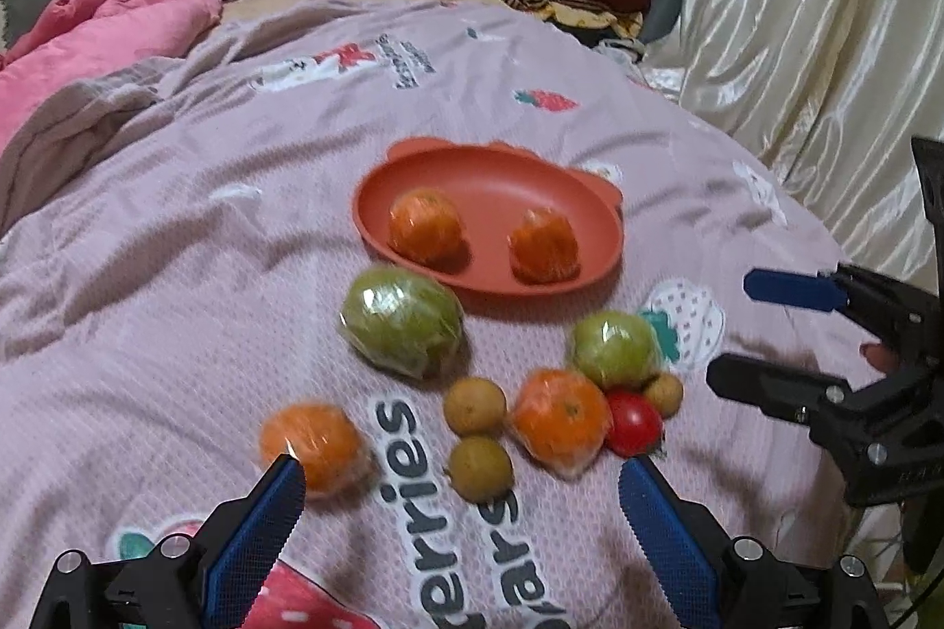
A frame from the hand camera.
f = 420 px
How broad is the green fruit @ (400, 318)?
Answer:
5.2cm or so.
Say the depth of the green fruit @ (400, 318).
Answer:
16.8cm or so.
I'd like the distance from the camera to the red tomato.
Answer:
The depth is 17.5cm.
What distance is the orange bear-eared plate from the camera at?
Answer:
Maybe 26.7cm.
